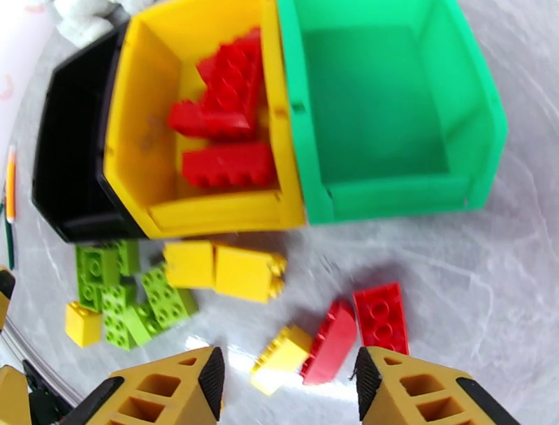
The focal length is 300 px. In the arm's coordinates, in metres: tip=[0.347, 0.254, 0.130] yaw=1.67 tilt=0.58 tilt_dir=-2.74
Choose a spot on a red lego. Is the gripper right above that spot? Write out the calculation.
Red lego: at (379, 307)
Spot straight below the gripper: (322, 294)
Offset right in the image ≈ 0.040 m
Offset up in the image ≈ -0.006 m
Image right, in the arm's axes = (cos(yaw), sin(yaw)) = (cos(1.67), sin(1.67)) = (-0.099, 0.995)
Image up, in the arm's axes = (-sin(yaw), cos(yaw)) = (-0.995, -0.099)
Move = offset right * image right + offset up * image up = 0.040 * (-0.099, 0.995) + (-0.006) * (-0.995, -0.099) = (0.002, 0.040) m
Target = tip + move = (0.347, 0.254) + (0.002, 0.040) = (0.349, 0.294) m
Distance to move = sqrt(0.002^2 + 0.040^2) = 0.040 m
Lined up (within 0.02 m)? 0.040 >= 0.02, so no
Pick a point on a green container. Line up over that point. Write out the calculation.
Green container: at (398, 120)
Spot straight below the gripper: (322, 294)
Offset right in the image ≈ 0.060 m
Offset up in the image ≈ 0.128 m
Image right, in the arm's axes = (cos(yaw), sin(yaw)) = (cos(1.67), sin(1.67)) = (-0.099, 0.995)
Image up, in the arm's axes = (-sin(yaw), cos(yaw)) = (-0.995, -0.099)
Move = offset right * image right + offset up * image up = 0.060 * (-0.099, 0.995) + 0.128 * (-0.995, -0.099) = (-0.133, 0.047) m
Target = tip + move = (0.347, 0.254) + (-0.133, 0.047) = (0.214, 0.301) m
Distance to move = sqrt((-0.133)^2 + 0.047^2) = 0.141 m
Already lined up (within 0.02 m)? 0.141 >= 0.02, so no
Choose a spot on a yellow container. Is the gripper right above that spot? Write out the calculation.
Yellow container: at (177, 33)
Spot straight below the gripper: (322, 294)
Offset right in the image ≈ -0.110 m
Offset up in the image ≈ 0.209 m
Image right, in the arm's axes = (cos(yaw), sin(yaw)) = (cos(1.67), sin(1.67)) = (-0.099, 0.995)
Image up, in the arm's axes = (-sin(yaw), cos(yaw)) = (-0.995, -0.099)
Move = offset right * image right + offset up * image up = -0.110 * (-0.099, 0.995) + 0.209 * (-0.995, -0.099) = (-0.197, -0.130) m
Target = tip + move = (0.347, 0.254) + (-0.197, -0.130) = (0.150, 0.124) m
Distance to move = sqrt((-0.197)^2 + (-0.130)^2) = 0.236 m
Lined up (within 0.02 m)? 0.236 >= 0.02, so no
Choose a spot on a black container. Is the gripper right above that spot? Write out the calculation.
Black container: at (73, 195)
Spot straight below the gripper: (322, 294)
Offset right in the image ≈ -0.241 m
Offset up in the image ≈ 0.080 m
Image right, in the arm's axes = (cos(yaw), sin(yaw)) = (cos(1.67), sin(1.67)) = (-0.099, 0.995)
Image up, in the arm's axes = (-sin(yaw), cos(yaw)) = (-0.995, -0.099)
Move = offset right * image right + offset up * image up = -0.241 * (-0.099, 0.995) + 0.080 * (-0.995, -0.099) = (-0.056, -0.248) m
Target = tip + move = (0.347, 0.254) + (-0.056, -0.248) = (0.291, 0.006) m
Distance to move = sqrt((-0.056)^2 + (-0.248)^2) = 0.254 m
Lined up (within 0.02 m)? 0.254 >= 0.02, so no
